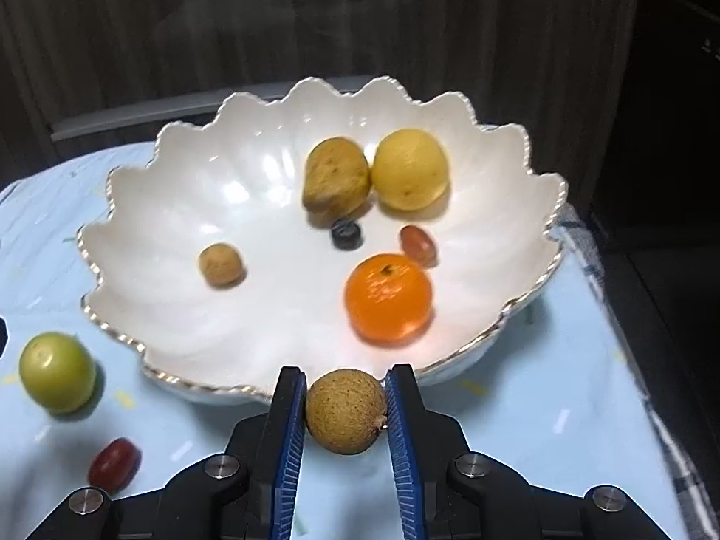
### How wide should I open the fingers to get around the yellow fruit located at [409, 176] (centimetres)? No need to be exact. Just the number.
5

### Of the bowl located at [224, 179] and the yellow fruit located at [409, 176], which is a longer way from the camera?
bowl

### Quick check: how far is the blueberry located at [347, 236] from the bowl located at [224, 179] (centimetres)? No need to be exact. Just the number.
12

